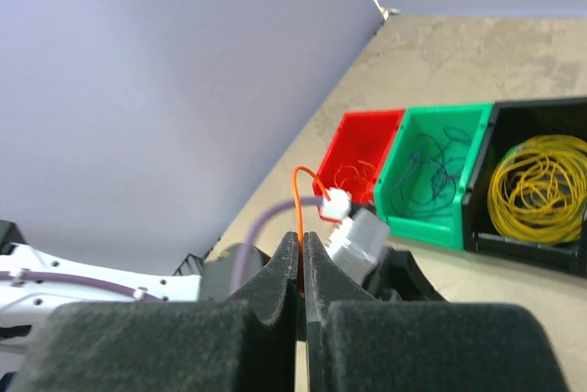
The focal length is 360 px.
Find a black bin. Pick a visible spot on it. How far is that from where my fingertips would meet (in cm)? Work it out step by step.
Where the fingertips would meet: pixel (301, 238), depth ≈ 15.0 cm
Black bin: pixel (515, 124), depth ≈ 42.7 cm
Forward = object depth − fingertip depth = 42.7 − 15.0 = 27.7 cm
Right of the fingertips ≈ 25.8 cm
Down from the fingertips ≈ -10.9 cm
Total distance = √(forward² + right² + down²) = √(27.7² + 25.8² + (-10.9)²) = 39.4 cm
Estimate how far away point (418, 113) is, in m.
0.50
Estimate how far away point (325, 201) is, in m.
0.27
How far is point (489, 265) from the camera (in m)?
0.42
